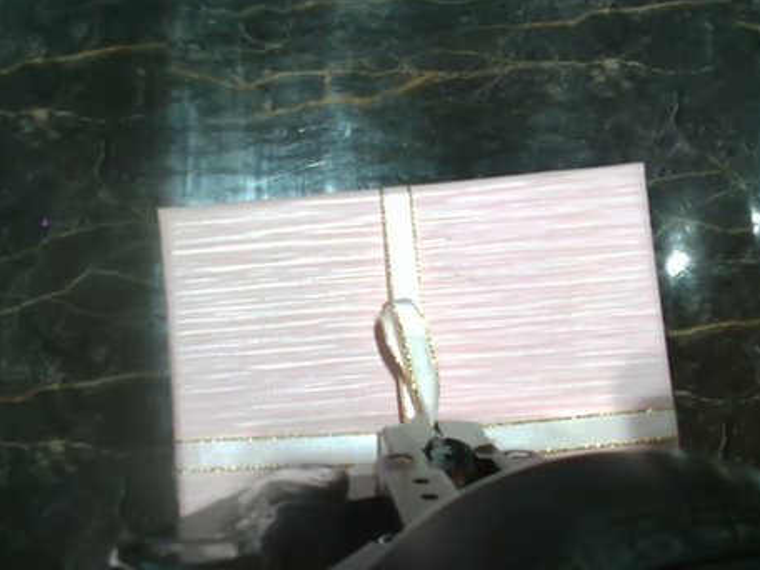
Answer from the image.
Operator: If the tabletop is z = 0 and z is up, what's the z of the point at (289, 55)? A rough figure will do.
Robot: It's 0 centimetres up.
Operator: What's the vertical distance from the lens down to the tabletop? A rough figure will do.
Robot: It's 33 centimetres up.
